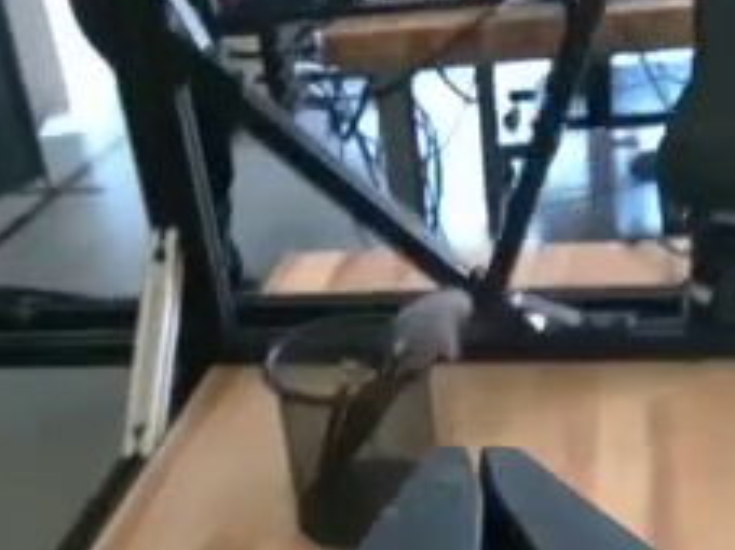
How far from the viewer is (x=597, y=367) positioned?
2.255 feet

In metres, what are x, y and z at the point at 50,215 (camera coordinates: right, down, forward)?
(-1.031, -0.193, 3.469)

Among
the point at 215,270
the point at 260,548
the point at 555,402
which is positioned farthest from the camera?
the point at 215,270

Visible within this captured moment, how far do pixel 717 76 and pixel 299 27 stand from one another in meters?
1.275

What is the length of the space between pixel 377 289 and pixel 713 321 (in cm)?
26.6

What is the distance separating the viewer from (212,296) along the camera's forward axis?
2.397 feet

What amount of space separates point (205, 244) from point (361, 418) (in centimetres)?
24.1

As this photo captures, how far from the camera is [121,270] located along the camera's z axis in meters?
2.991

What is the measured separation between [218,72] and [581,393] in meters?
0.301

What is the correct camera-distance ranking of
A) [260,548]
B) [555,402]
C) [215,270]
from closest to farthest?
[260,548], [555,402], [215,270]

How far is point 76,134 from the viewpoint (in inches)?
149.23

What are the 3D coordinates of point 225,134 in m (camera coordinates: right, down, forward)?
(-0.094, -0.093, 0.710)

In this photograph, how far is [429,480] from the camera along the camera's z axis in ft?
0.311

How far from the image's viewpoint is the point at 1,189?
359.8 cm

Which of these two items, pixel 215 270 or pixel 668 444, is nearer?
pixel 668 444

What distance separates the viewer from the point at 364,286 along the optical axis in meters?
0.838

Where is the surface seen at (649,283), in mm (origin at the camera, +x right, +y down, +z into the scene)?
(205, 6, 762)

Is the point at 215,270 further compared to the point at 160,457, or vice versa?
the point at 215,270

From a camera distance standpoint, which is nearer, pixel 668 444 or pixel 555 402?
pixel 668 444

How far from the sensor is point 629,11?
62.74 inches

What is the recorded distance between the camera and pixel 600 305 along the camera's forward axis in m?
0.731

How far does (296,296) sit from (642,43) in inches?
40.06

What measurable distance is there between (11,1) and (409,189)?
7.487 ft
